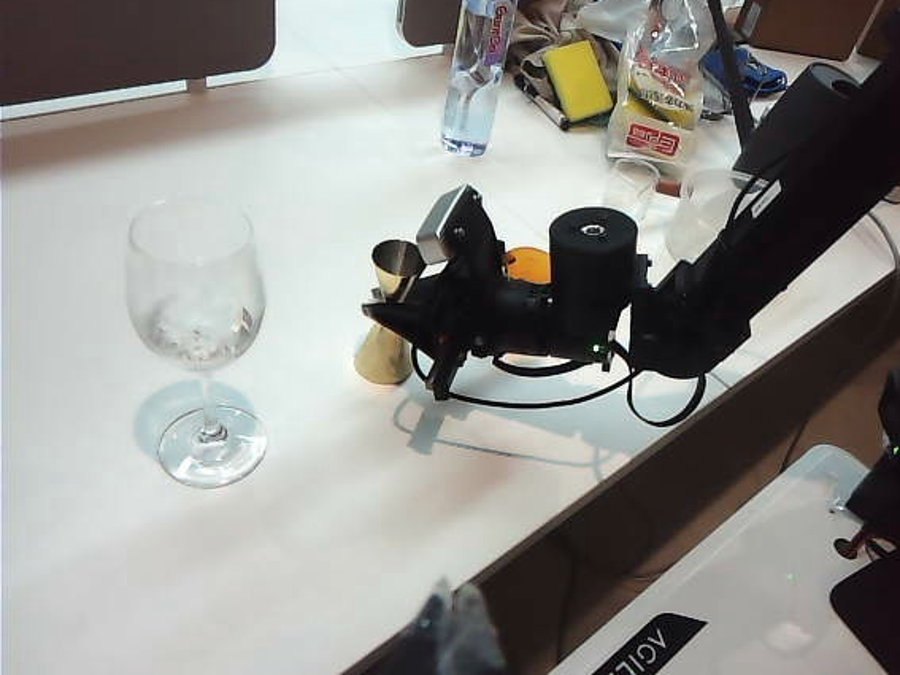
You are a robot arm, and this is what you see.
The camera sees the snack bag located at <661, 84> at a depth of 98 cm.
Tip to tip, the yellow sponge measures about 11 cm.
Between the jigger and the yellow sponge, the lens is nearest to the jigger.
From the image, the width of the yellow sponge is estimated at 7 cm.
distance from the snack bag located at <661, 84> to the jigger located at <383, 362> is roughly 60 cm
